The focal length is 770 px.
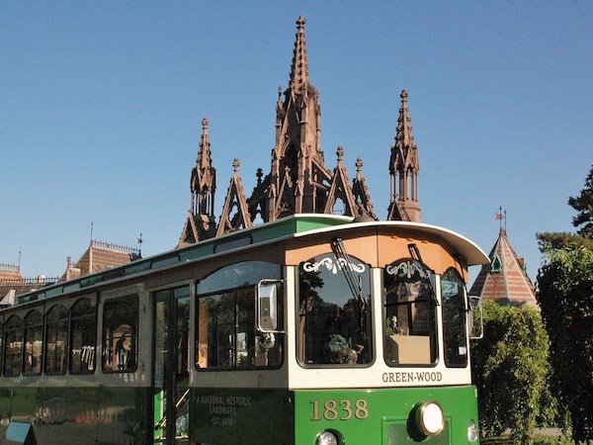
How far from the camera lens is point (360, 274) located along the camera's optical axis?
7445 mm

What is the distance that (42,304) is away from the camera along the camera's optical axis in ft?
41.7

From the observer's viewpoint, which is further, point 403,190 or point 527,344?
point 403,190

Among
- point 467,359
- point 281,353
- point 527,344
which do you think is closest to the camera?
point 281,353

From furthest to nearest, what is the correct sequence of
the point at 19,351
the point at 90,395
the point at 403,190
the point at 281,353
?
the point at 403,190
the point at 19,351
the point at 90,395
the point at 281,353

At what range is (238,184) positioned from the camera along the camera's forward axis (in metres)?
45.3

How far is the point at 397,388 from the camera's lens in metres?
7.38

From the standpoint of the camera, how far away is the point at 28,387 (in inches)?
510

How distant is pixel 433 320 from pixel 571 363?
5.61 m

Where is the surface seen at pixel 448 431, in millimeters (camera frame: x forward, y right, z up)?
(7660, 1500, -2066)

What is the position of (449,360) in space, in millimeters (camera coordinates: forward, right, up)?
(7984, 1573, -1420)

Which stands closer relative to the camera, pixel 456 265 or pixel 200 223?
pixel 456 265

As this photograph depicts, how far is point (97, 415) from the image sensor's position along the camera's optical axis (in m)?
10.3

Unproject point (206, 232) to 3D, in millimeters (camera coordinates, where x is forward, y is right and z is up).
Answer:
(46531, -5430, -623)

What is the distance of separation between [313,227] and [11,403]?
868 centimetres

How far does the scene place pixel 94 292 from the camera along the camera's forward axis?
1074 centimetres

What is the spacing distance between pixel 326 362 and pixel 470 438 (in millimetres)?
1893

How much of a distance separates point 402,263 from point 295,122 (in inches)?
1505

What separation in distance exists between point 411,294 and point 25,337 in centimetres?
814

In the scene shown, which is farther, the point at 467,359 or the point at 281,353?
the point at 467,359

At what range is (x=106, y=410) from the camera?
32.8 ft

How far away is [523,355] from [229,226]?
30.1 metres

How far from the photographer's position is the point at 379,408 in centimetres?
719
